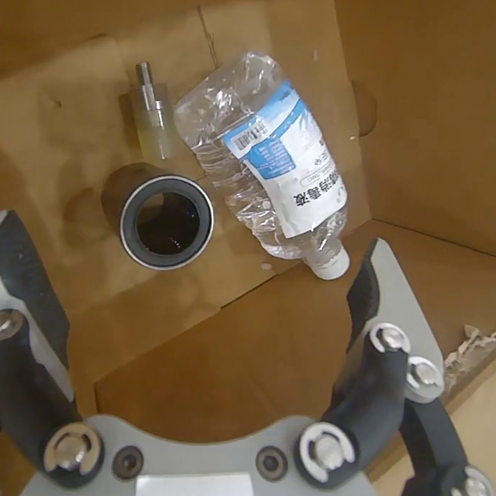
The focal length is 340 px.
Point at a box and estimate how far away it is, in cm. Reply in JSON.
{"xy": [494, 86], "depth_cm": 19.0}
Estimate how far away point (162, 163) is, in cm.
24.0
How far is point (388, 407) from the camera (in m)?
0.07
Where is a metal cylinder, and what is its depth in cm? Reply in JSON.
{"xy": [163, 220], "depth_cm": 20.8}
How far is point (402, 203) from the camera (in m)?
0.29
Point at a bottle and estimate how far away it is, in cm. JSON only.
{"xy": [255, 138], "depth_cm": 19.9}
